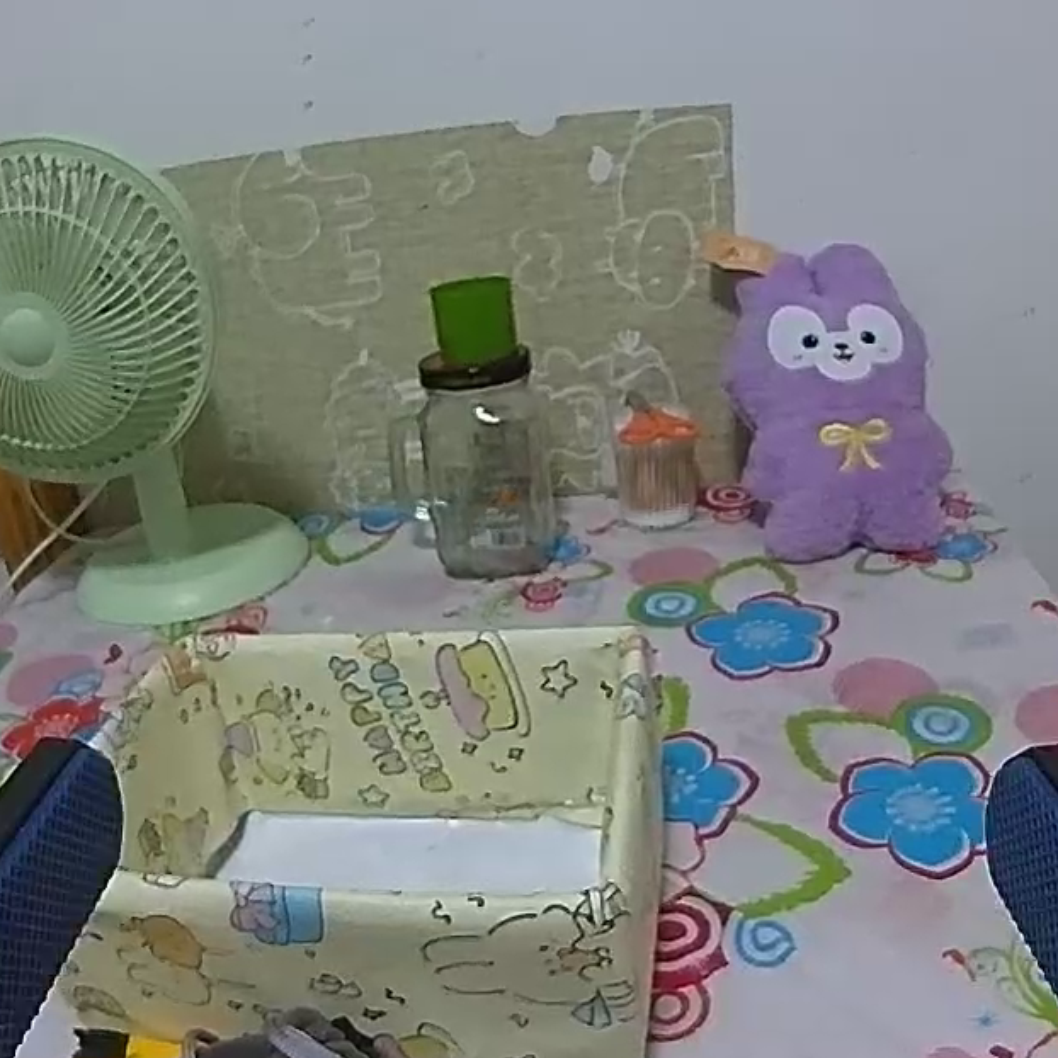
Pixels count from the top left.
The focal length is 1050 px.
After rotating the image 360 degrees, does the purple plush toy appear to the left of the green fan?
no
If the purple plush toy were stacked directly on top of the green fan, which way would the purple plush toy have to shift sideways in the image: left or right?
left
